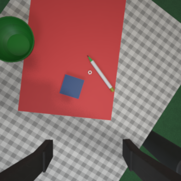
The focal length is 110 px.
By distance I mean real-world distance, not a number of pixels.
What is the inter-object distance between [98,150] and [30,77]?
28.7cm

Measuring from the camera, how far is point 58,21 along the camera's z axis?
31.3 centimetres

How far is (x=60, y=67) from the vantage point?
0.32m

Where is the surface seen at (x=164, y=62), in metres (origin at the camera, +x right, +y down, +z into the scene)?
(0.229, -0.087, 0.340)

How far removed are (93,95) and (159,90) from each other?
20.6 centimetres

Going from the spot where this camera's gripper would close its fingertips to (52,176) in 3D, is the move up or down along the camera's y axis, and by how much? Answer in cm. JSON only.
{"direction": "down", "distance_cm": 19.1}

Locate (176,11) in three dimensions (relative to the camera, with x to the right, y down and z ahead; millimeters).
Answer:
(919, -850, 1183)

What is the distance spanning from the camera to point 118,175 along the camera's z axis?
336mm

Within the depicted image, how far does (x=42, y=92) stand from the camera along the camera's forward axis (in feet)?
1.03

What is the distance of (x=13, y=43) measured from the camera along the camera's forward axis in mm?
301

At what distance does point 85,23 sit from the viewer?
12.55 inches

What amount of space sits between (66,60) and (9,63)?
0.514 ft

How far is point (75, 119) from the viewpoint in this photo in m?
0.32

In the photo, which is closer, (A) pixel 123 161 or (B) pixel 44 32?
(B) pixel 44 32

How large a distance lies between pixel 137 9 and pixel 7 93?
44.7 cm

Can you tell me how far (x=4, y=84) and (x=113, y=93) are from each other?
30.7 centimetres

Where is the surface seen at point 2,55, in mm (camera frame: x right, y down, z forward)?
(-226, -91, 285)

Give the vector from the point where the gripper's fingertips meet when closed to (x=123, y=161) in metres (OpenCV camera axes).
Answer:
(0.103, 0.156, 0.221)

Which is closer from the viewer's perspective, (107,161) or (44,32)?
(44,32)

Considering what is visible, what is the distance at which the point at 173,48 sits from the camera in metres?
0.34

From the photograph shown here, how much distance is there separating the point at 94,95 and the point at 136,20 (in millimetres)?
255

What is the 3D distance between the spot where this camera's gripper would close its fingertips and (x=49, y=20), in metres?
0.34

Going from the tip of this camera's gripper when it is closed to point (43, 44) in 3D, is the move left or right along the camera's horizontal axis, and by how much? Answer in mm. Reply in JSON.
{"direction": "left", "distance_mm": 130}

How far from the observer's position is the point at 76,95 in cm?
31.2
